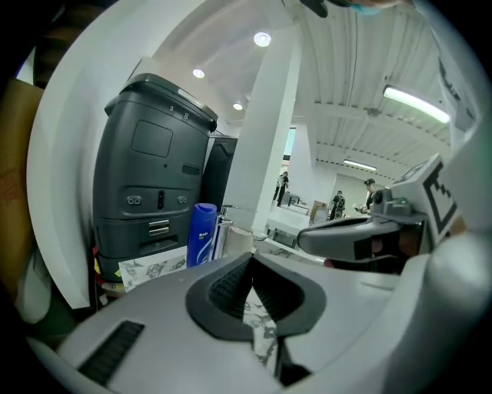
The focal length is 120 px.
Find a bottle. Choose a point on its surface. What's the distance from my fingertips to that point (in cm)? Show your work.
Where the fingertips would meet: at (255, 250), depth ≈ 11.0 cm
Bottle: at (202, 233), depth ≈ 19.1 cm
Ahead = object depth - fingertip depth = 19.1 - 11.0 = 8.1 cm
Right of the fingertips ≈ -8.8 cm
Down from the fingertips ≈ 1.1 cm
Distance = sqrt(ahead^2 + right^2 + down^2) = sqrt(8.1^2 + (-8.8)^2 + 1.1^2) = 12.0 cm
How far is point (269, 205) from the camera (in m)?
0.736
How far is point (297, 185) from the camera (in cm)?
548.8
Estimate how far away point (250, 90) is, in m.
4.167
